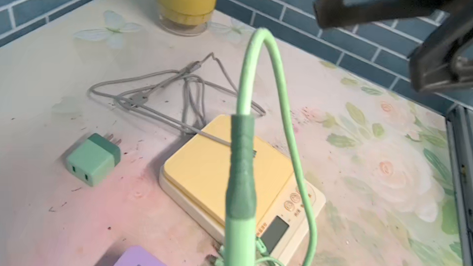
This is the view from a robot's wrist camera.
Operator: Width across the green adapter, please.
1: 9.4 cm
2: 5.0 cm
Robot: 2
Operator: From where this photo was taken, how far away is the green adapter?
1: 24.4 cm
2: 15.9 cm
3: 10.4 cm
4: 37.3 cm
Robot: 4
